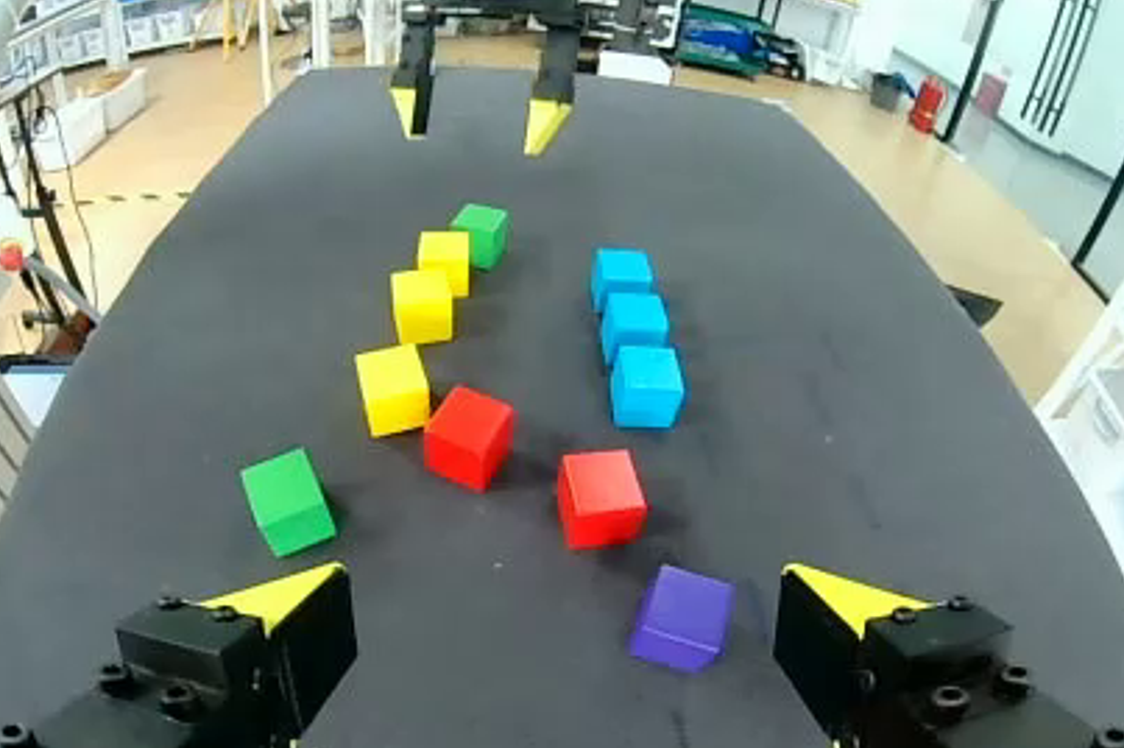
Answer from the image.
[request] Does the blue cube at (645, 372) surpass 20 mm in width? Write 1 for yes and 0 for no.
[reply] 1
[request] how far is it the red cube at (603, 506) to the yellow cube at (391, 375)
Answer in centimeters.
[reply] 11.5
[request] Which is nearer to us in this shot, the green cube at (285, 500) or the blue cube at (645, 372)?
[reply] green cube
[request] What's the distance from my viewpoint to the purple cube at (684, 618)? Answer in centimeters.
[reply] 20.0
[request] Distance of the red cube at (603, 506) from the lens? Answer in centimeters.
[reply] 23.2
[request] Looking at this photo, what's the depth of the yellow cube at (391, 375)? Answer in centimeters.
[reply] 26.5
